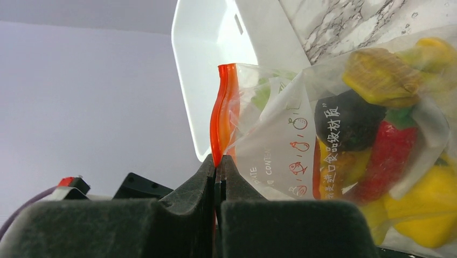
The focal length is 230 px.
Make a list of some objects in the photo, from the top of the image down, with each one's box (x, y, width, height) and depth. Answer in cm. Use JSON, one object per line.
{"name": "white plastic tray", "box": [171, 0, 139, 161], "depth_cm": 69.8}
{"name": "yellow toy bell pepper", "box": [396, 38, 61, 36], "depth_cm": 24.1}
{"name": "dark purple toy eggplant", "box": [314, 90, 72, 61], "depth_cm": 18.4}
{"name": "red toy chili pepper", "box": [344, 121, 74, 83], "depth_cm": 20.6}
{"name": "yellow toy bell pepper", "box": [383, 166, 74, 82], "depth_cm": 22.4}

